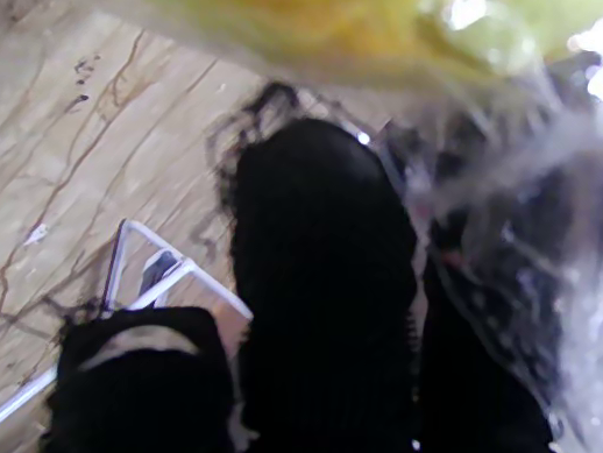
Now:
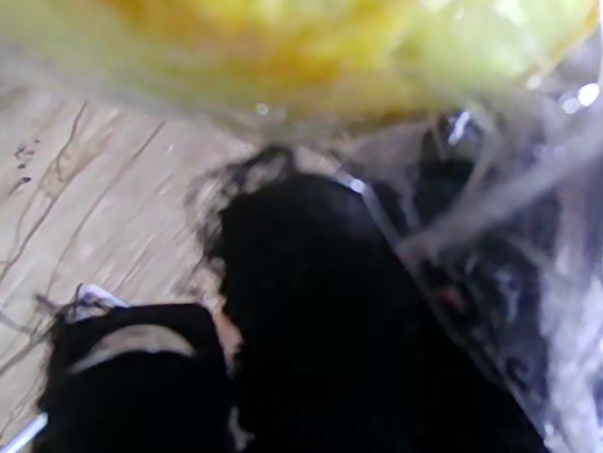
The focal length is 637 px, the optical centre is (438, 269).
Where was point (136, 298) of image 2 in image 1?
[176, 241]
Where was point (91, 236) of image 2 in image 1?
[138, 171]
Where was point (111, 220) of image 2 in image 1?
[159, 156]
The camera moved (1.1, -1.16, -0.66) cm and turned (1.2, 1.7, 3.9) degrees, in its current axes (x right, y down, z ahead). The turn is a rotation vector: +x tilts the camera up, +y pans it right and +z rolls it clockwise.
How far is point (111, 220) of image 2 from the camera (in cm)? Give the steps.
Same point in image 1: (159, 156)
Lens distortion: small
With the camera's turn undone = (159, 156) rotated by (-1.2, -1.7, -3.9) degrees = (130, 188)
Disparity in y = 188 - 220 = -32 px
Pixels from centre = 188 - 269 = -81 px
Depth = (focal length · move down - pixels from centre · move ahead) / disparity = (637 · (-1.16) - (-81) · (-0.66)) / (-32) = (-738.92 - 53.46) / (-32) = -792.38 / (-32) = 24.8 cm
